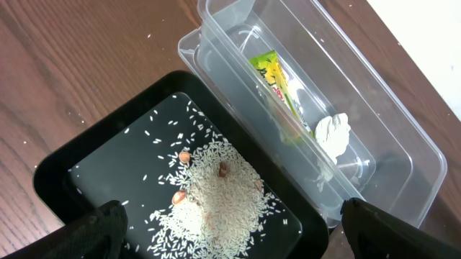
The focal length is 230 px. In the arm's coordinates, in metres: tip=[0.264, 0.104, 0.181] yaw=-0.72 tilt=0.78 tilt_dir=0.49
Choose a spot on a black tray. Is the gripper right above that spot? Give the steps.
Black tray: at (108, 157)
Going straight down, the gripper lands at: (177, 200)
Offset right in the image ≈ -0.079 m
Offset up in the image ≈ 0.046 m
Image right, in the arm's axes = (cos(yaw), sin(yaw)) = (cos(-0.72), sin(-0.72)) = (0.752, -0.659)
Image up, in the arm's axes = (-sin(yaw), cos(yaw)) = (0.659, 0.752)
Move = offset right · image right + offset up · image up = -0.079 · (0.752, -0.659) + 0.046 · (0.659, 0.752) = (-0.029, 0.087) m
New position = tip + move = (0.264, 0.104) + (-0.029, 0.087) = (0.235, 0.191) m
Distance to move = √((-0.029)² + 0.087²) = 0.092 m
Lined up (within 0.02 m)? 0.092 ≥ 0.02, so no
